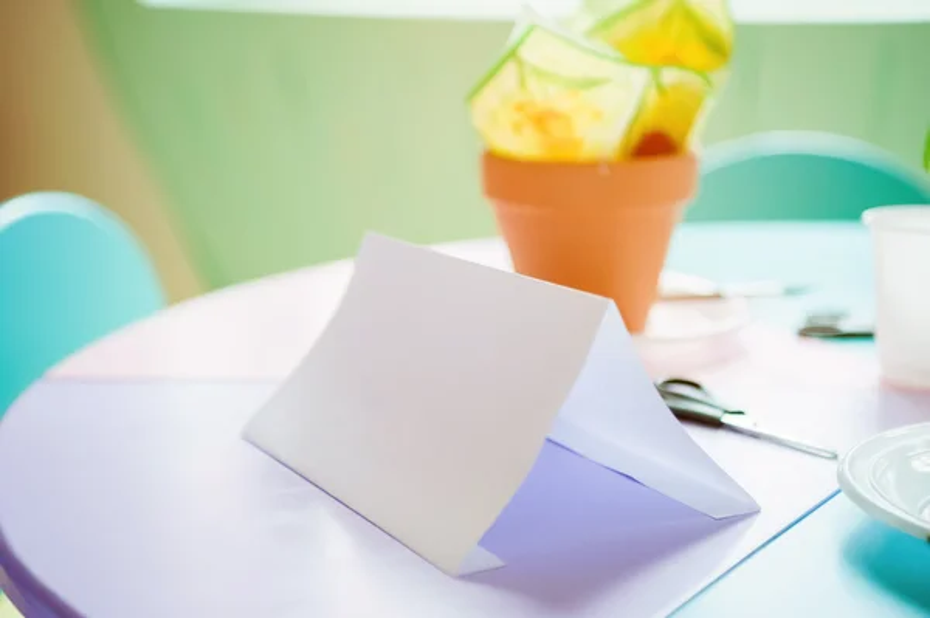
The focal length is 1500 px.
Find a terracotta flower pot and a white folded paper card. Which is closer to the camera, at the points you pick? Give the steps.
Terracotta flower pot: pixel (592, 222), depth: about 92.7 cm
White folded paper card: pixel (473, 403), depth: about 72.8 cm
Depths: 72.8 < 92.7
Answer: white folded paper card
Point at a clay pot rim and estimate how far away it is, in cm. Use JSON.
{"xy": [591, 181], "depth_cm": 91.2}
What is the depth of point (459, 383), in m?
0.741
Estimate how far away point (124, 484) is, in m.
0.759
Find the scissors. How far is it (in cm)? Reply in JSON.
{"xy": [723, 415], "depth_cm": 82.4}
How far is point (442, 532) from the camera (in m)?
0.694
